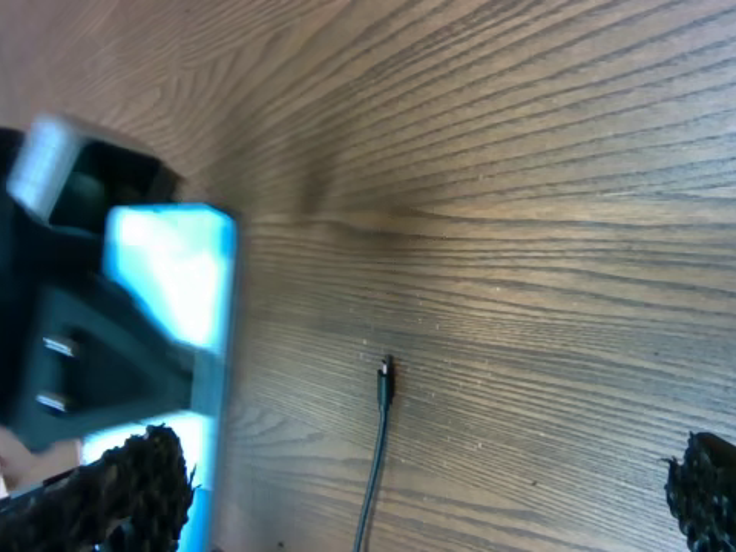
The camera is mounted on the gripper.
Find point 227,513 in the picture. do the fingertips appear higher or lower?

higher

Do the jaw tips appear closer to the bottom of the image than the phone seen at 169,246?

yes

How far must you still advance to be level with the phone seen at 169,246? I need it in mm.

approx. 103 mm

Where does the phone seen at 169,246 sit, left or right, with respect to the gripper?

left

